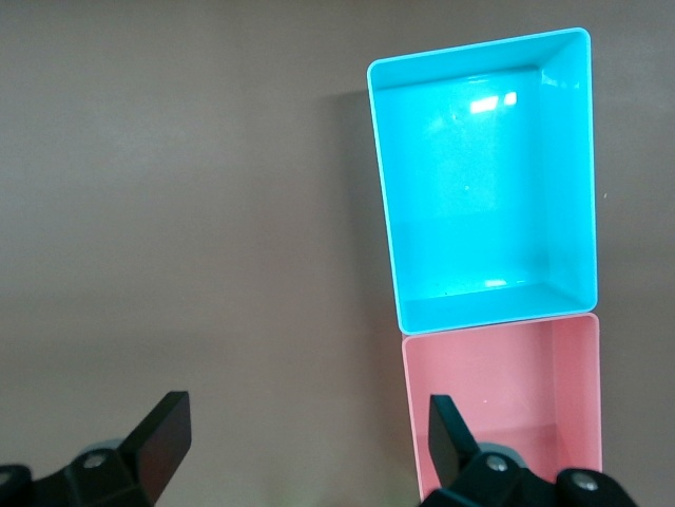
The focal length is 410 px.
Let me know the depth of the blue bin at <483, 126>. Use inches. Digits only.
21.0

Planning a pinch grasp on the blue bin at <483, 126>: how wide is it (inches)? Digits only.
9.6

